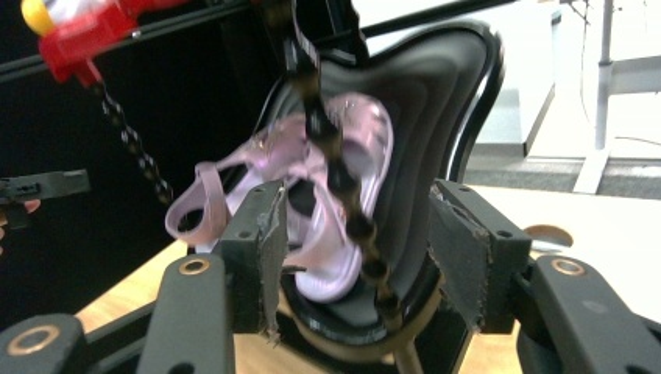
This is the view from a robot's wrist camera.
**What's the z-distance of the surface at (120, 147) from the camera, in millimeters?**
1120

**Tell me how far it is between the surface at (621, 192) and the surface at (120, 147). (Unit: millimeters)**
1782

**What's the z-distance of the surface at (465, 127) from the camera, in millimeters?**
255

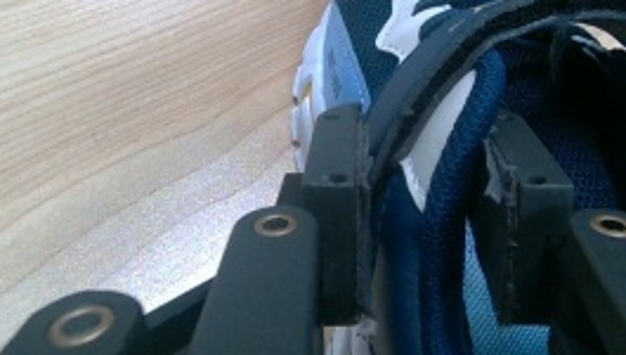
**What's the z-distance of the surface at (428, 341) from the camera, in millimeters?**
88

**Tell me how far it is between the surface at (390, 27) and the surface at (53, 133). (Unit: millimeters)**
114

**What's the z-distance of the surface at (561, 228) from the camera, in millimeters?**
75

